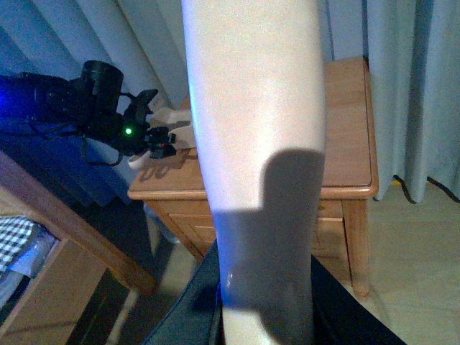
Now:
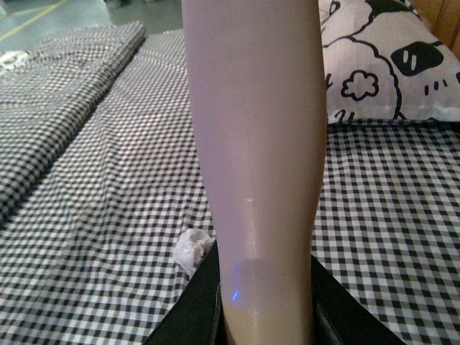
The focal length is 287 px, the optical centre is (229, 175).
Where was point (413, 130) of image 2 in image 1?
out of view
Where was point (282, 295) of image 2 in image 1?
moved
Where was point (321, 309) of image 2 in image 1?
on the gripper
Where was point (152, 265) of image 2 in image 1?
hidden
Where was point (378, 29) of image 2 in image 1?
out of view
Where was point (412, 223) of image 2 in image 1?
out of view
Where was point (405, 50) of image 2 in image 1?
out of view
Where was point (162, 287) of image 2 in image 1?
hidden
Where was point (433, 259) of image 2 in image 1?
out of view
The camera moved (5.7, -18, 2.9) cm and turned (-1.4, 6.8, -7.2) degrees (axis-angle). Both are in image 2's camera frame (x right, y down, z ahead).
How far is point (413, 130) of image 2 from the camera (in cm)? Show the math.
In image 1: out of view, so can't triangulate
Depth by eye ~ 61.9 cm
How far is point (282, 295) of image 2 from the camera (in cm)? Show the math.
In image 1: it moved, so can't triangulate
Depth by eye ~ 6.8 cm
